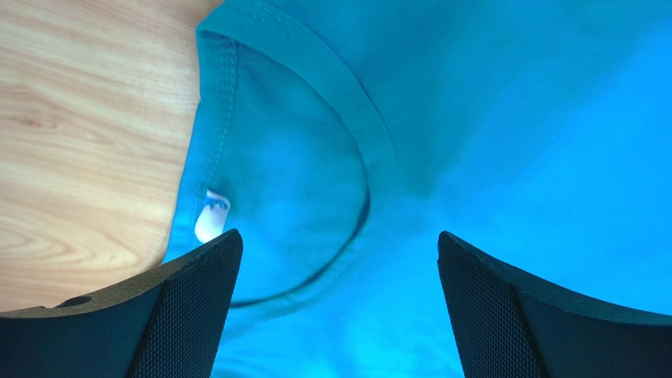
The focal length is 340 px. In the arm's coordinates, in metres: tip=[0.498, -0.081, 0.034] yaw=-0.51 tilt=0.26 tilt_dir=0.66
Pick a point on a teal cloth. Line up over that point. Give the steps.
Teal cloth: at (407, 119)
Where the gripper would land: (335, 209)
Gap right in the picture ≈ 0.029 m
Gap up in the picture ≈ 0.046 m
Picture right, in the arm's axes = (cos(yaw), sin(yaw)) = (cos(-0.51), sin(-0.51)) = (0.873, -0.488)
Picture up, in the arm's axes = (-sin(yaw), cos(yaw)) = (0.488, 0.873)
Move = gap right × picture right + gap up × picture up = 0.029 × (0.873, -0.488) + 0.046 × (0.488, 0.873) = (0.048, 0.026) m
Target = tip + move = (0.498, -0.081) + (0.048, 0.026) = (0.546, -0.055) m
Length of the move = √(0.048² + 0.026²) = 0.055 m
Already lined up (within 0.02 m)? 0.055 ≥ 0.02, so no
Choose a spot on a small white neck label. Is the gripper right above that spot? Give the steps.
Small white neck label: at (208, 229)
Where the gripper would land: (335, 209)
Gap right in the picture ≈ -0.061 m
Gap up in the picture ≈ -0.006 m
Picture right, in the arm's axes = (cos(yaw), sin(yaw)) = (cos(-0.51), sin(-0.51)) = (0.873, -0.488)
Picture up, in the arm's axes = (-sin(yaw), cos(yaw)) = (0.488, 0.873)
Move = gap right × picture right + gap up × picture up = -0.061 × (0.873, -0.488) + (-0.006) × (0.488, 0.873) = (-0.056, 0.025) m
Target = tip + move = (0.498, -0.081) + (-0.056, 0.025) = (0.442, -0.056) m
Length of the move = √((-0.056)² + 0.025²) = 0.061 m
Lined up (within 0.02 m)? 0.061 ≥ 0.02, so no
